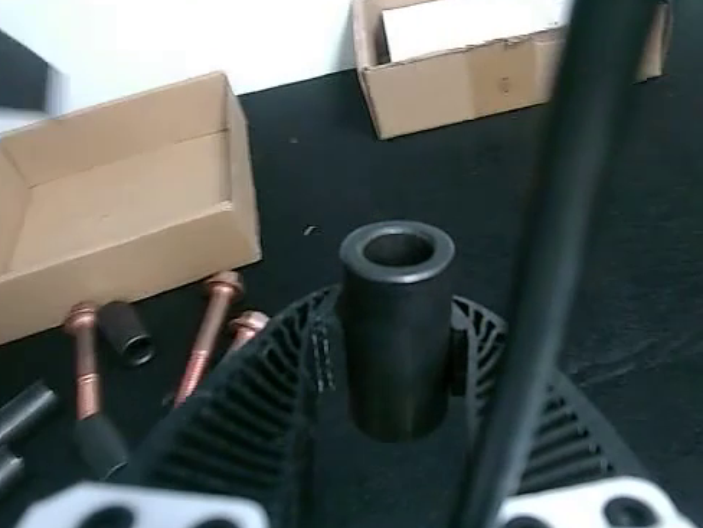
**What's the grasp width for the sleeve at (395, 284)? Roughly is fine.**
0.02 m

**What's the overall length of the sleeve at (395, 284)?
A. 0.07 m
B. 0.04 m**
B. 0.04 m

**Work out how far the sleeve at (395, 284) is from the camera's viewpoint.
A. 0.10 m
B. 0.05 m**
A. 0.10 m

